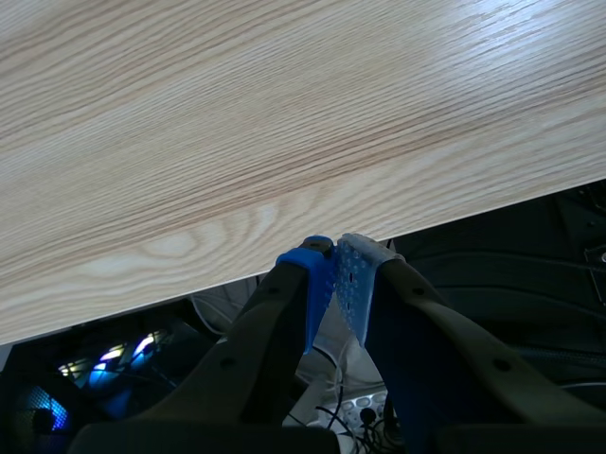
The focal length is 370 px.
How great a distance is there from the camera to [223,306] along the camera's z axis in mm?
994

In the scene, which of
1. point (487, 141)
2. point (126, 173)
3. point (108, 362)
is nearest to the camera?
point (487, 141)

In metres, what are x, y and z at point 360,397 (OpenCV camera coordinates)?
(0.134, 0.401, 0.908)

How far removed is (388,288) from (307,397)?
0.80 m

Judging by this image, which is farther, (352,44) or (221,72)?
(221,72)

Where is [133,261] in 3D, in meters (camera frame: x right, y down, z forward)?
(-0.101, 0.016, 0.218)

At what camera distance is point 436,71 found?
171 millimetres

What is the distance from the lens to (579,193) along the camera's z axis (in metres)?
0.34

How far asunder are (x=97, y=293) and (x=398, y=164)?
0.627 feet

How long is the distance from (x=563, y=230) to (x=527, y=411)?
36.1 centimetres

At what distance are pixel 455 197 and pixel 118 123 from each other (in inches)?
7.65

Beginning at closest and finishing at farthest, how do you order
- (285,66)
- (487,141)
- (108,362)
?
(487,141), (285,66), (108,362)

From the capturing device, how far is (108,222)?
22.3cm

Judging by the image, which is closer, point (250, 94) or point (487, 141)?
point (487, 141)

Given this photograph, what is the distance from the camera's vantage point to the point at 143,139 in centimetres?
21.6

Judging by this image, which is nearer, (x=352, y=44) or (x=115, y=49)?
(x=352, y=44)

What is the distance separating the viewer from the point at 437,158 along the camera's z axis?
17.0 centimetres

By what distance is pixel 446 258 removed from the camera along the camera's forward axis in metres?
0.38

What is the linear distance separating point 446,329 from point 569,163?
0.13m

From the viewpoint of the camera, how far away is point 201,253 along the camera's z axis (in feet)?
0.67

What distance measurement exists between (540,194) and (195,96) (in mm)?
180

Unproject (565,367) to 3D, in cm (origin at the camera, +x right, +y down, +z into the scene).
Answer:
(23.3, 11.9, 33.0)

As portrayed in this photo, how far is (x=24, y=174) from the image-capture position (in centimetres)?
24.3
